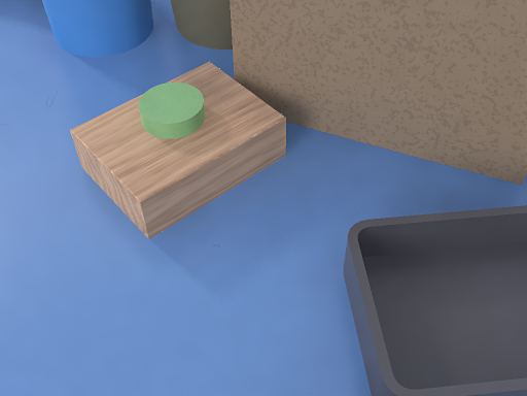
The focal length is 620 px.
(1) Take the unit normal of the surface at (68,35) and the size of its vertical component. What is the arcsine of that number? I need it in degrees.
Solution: 3
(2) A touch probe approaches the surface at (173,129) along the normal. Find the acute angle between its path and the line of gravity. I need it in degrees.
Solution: 90
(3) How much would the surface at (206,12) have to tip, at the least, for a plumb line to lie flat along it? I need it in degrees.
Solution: 4
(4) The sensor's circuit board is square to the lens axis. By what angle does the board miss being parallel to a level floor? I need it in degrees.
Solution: 42
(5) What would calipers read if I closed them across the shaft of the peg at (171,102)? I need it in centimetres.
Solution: 3.3
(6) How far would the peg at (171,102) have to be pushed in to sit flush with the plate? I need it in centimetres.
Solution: 1.0
